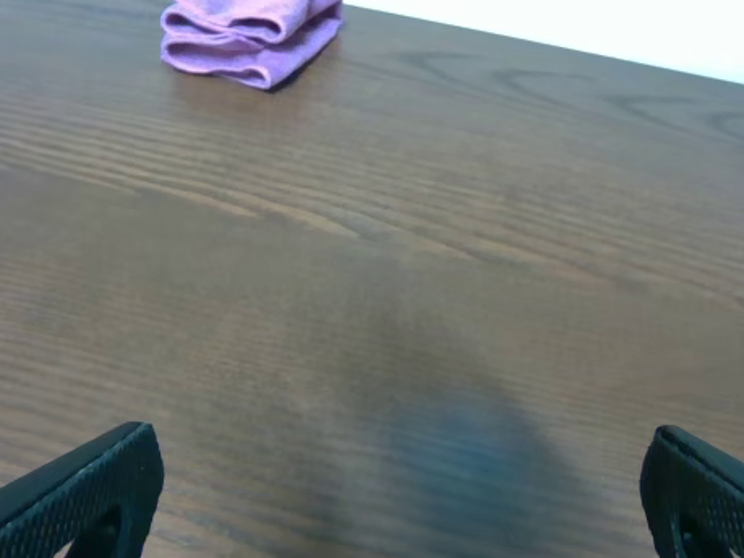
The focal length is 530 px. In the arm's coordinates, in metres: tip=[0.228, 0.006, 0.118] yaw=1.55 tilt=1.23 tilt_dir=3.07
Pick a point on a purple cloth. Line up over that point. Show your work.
Purple cloth: at (248, 23)
Going straight down, the gripper lands: below the image
Gap right in the image ≈ -0.105 m
Gap up in the image ≈ 0.374 m
Image right, in the arm's axes = (cos(yaw), sin(yaw)) = (cos(1.55), sin(1.55)) = (0.021, 1.000)
Image up, in the arm's axes = (-sin(yaw), cos(yaw)) = (-1.000, 0.021)
Move = gap right × image right + gap up × image up = -0.105 × (0.021, 1.000) + 0.374 × (-1.000, 0.021) = (-0.376, -0.097) m
Goal = tip + move = (0.228, 0.006) + (-0.376, -0.097) = (-0.148, -0.091) m
Length of the move = √((-0.376)² + (-0.097)²) = 0.388 m
Already lined up (within 0.02 m)? 0.388 ≥ 0.02, so no
